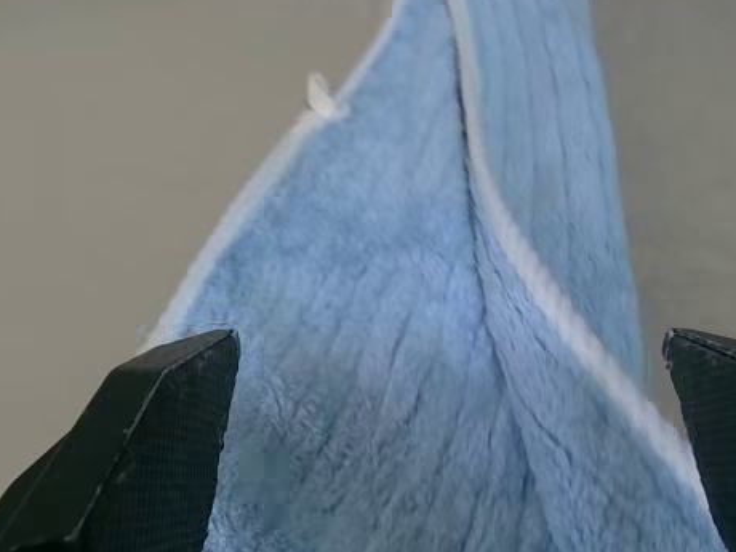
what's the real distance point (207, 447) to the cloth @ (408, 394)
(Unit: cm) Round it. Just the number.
5
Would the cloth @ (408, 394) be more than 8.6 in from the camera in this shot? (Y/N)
N.
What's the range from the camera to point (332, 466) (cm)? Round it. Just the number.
12
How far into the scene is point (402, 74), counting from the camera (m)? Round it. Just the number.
0.20
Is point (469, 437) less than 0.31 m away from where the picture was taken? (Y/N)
Y.
